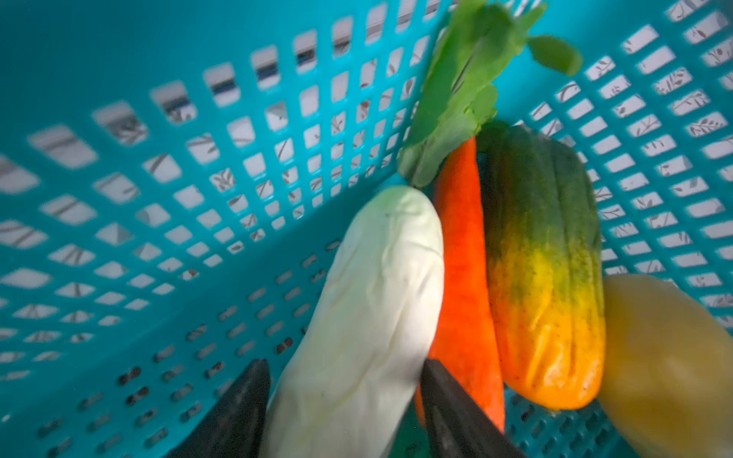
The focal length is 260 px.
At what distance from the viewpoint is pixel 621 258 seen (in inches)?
5.59

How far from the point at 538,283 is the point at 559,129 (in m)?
0.09

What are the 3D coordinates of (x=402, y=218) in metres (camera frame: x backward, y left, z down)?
(-0.099, -0.022, -0.003)

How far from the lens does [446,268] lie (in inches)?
4.56

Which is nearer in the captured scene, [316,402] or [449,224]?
[316,402]

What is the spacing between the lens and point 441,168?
13.7 cm

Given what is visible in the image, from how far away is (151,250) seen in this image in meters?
0.08

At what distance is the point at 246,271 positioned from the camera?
0.403 feet

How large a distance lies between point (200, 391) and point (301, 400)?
2.52 inches

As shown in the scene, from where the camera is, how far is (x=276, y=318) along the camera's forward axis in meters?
0.13

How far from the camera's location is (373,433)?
0.250 ft

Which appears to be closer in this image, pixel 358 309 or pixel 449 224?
pixel 358 309

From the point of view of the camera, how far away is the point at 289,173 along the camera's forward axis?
95 millimetres

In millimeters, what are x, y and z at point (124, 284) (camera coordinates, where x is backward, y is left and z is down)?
(-89, 76, 19)

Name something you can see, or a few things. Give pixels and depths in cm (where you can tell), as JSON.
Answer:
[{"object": "carrot", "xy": [460, 278], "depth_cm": 11.4}, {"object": "yellow potato", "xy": [666, 365]}, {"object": "green-and-yellow vegetable", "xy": [543, 269], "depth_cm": 10.7}]

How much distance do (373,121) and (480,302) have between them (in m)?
0.09

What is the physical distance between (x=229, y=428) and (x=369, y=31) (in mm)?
102

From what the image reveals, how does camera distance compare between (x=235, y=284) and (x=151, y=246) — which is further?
(x=235, y=284)
